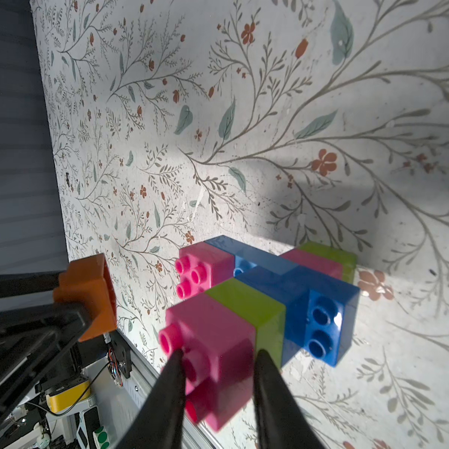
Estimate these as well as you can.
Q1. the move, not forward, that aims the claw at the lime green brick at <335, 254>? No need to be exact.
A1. Right: 7 centimetres; up: 0 centimetres

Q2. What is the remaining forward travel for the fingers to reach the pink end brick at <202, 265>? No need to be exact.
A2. Approx. 6 centimetres

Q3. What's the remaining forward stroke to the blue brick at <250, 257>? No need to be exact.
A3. Approx. 6 centimetres

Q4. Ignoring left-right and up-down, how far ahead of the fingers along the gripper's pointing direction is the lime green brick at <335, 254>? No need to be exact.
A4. Approx. 7 centimetres

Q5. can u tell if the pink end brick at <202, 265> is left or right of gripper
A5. Left

